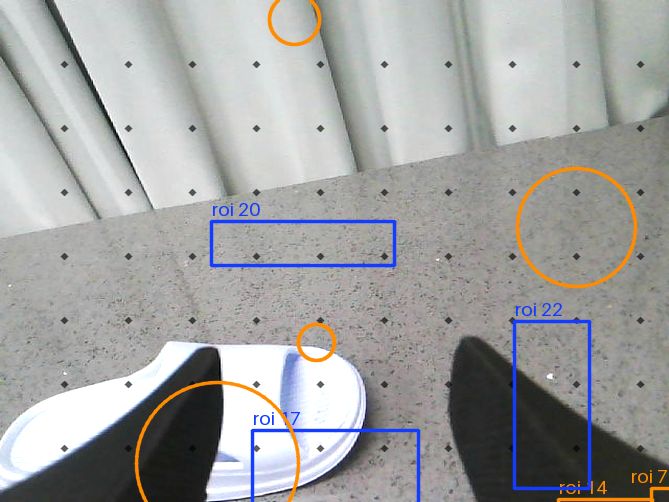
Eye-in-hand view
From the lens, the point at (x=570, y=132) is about 59 cm away.
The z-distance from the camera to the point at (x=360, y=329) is 39 cm.
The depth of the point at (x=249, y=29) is 55 cm.
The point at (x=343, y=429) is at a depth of 29 cm.
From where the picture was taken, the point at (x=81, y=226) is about 66 cm away.
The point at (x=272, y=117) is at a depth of 60 cm.
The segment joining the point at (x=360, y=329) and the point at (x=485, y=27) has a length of 36 cm.
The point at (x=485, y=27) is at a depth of 55 cm.
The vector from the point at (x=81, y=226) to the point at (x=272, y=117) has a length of 29 cm.
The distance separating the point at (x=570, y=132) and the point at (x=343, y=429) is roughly 46 cm.
